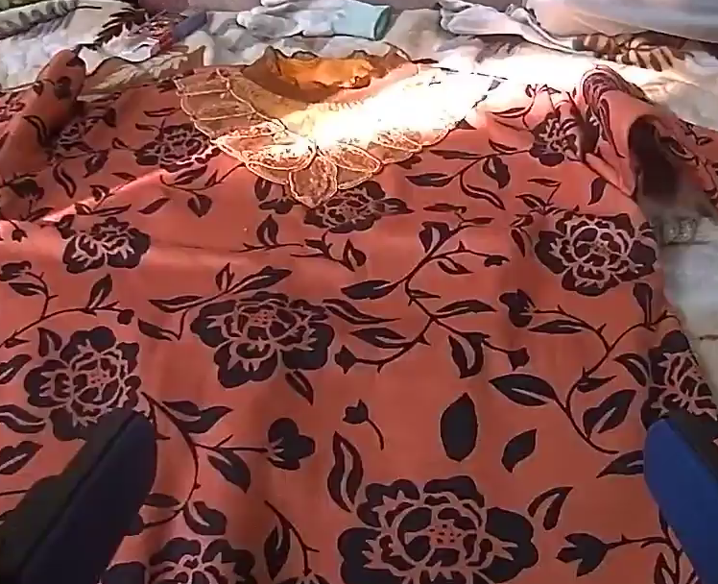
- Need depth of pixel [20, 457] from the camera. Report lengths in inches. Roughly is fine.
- 10 inches
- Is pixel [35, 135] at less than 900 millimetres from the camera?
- yes
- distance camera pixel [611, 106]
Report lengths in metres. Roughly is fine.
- 0.36 metres
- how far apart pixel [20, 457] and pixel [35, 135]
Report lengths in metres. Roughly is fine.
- 0.29 metres
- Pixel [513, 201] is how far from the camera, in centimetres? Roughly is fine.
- 41 centimetres
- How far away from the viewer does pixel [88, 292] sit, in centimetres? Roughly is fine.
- 34 centimetres
